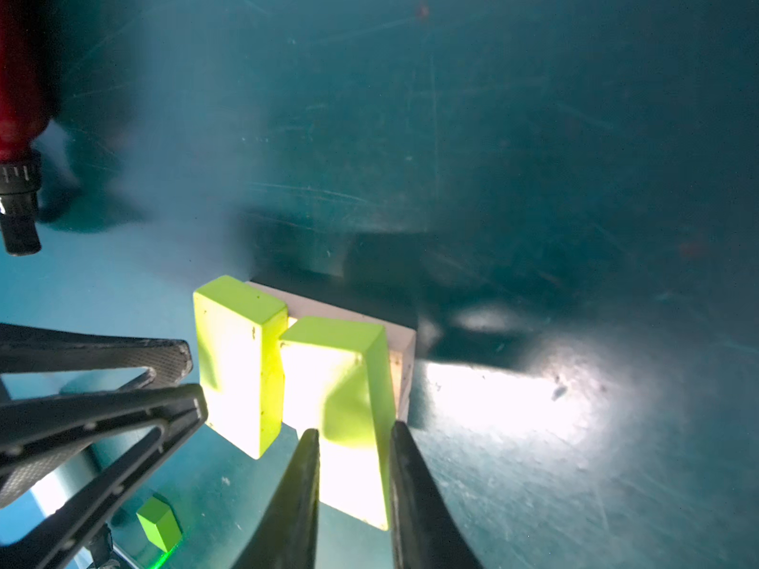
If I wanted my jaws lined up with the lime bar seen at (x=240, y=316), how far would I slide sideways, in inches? 1.3in to the left
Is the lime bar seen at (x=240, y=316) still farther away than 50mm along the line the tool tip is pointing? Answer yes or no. no
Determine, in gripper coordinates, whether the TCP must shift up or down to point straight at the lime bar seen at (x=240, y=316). up
